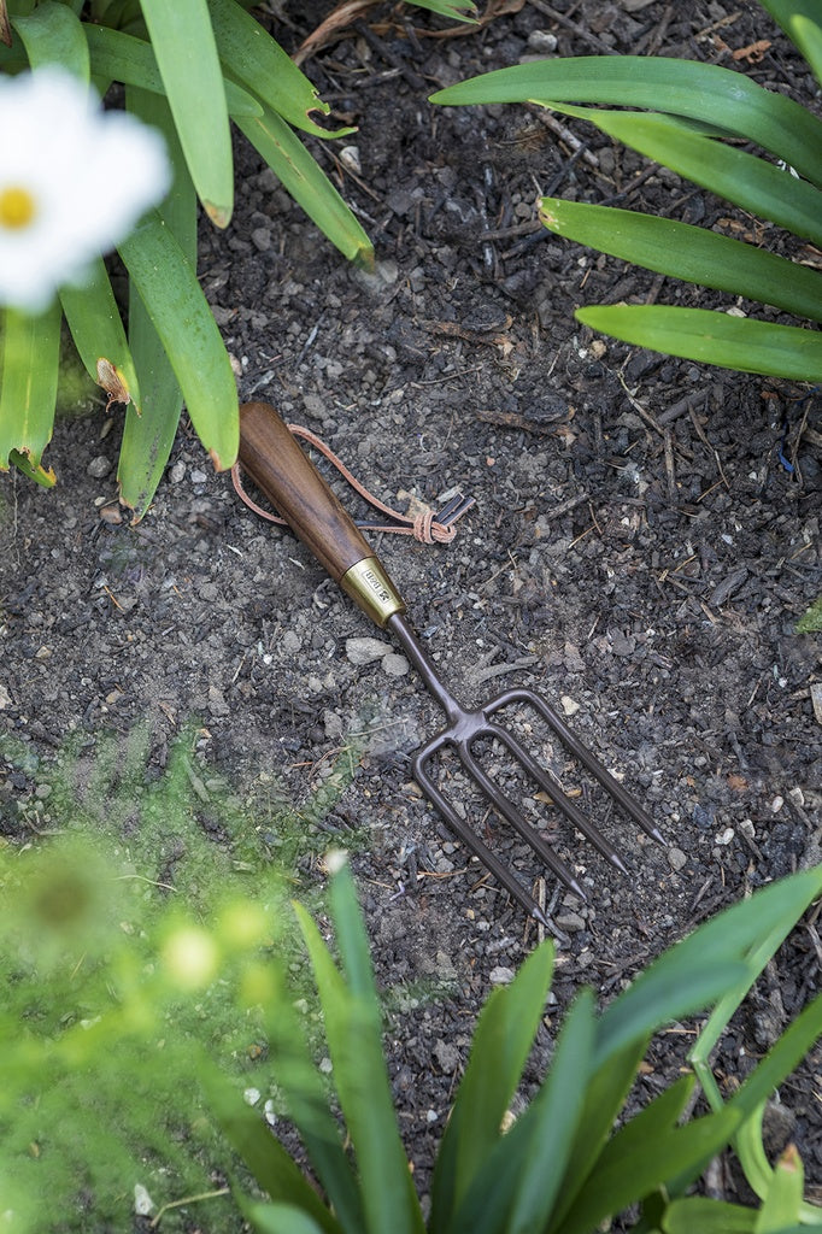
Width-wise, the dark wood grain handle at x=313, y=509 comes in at 1 inch.
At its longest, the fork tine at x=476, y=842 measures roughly 4 inches.
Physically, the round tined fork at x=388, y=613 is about 12 inches in length.
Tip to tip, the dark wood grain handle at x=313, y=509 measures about 5 inches.
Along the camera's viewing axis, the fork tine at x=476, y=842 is 30 inches out.
